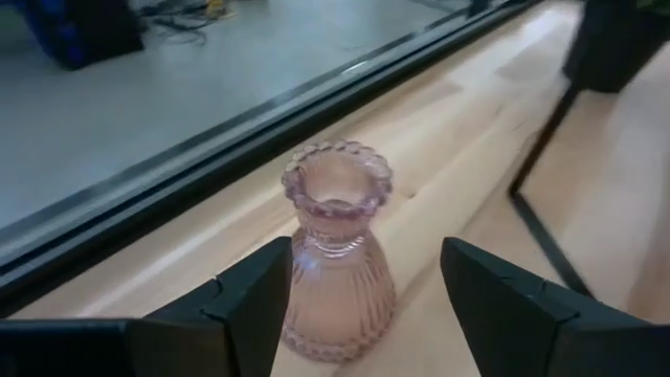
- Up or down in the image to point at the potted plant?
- up
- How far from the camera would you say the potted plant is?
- 12 inches
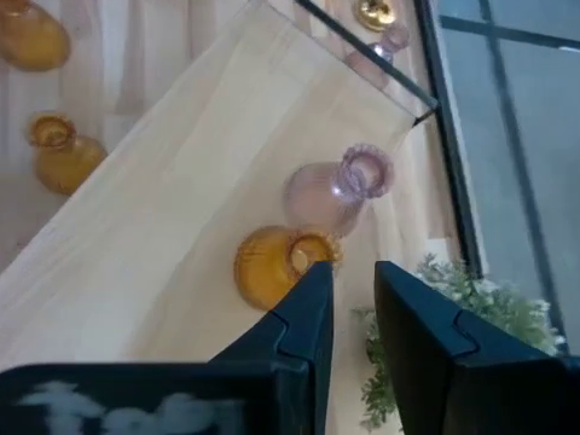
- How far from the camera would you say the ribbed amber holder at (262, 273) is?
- 11 inches
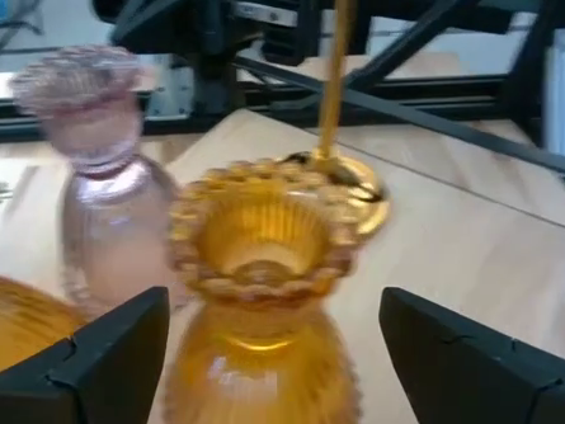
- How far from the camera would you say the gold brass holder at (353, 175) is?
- 8 inches
